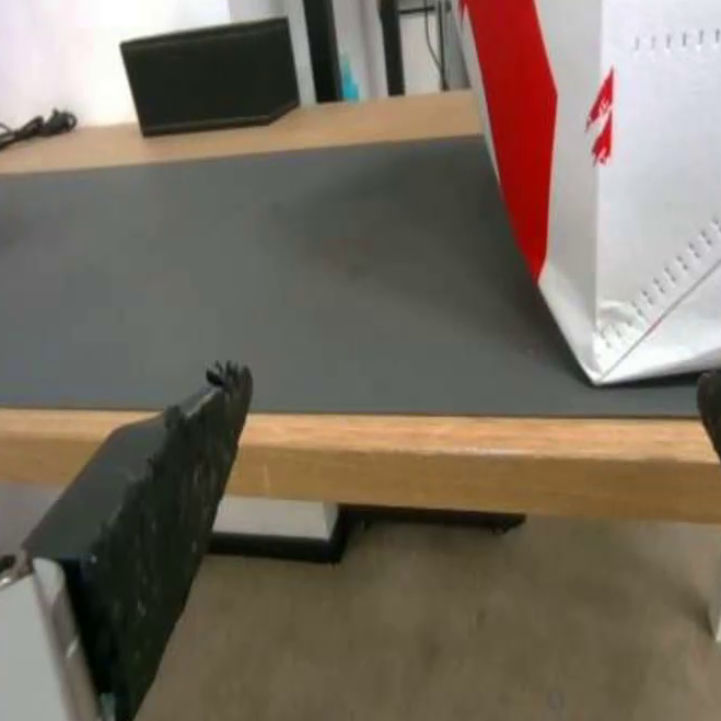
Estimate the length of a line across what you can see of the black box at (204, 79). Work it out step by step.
Real size ≈ 22.4 cm
Edges: (132, 90), (293, 67)
Size in the image = sqrt((293 - 132)^2 + (90 - 67)^2) = 163 px
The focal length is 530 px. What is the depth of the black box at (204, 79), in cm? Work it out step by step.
Depth = focal length * real size / size in the image = 530 * 22.4 / 163 = 72.8 cm
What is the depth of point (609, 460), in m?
0.21
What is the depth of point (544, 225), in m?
0.23
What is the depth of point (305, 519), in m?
1.24
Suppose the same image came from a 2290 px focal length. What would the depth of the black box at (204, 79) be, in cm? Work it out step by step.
Depth = focal length * real size / size in the image = 2290 * 22.4 / 163 = 314.7 cm
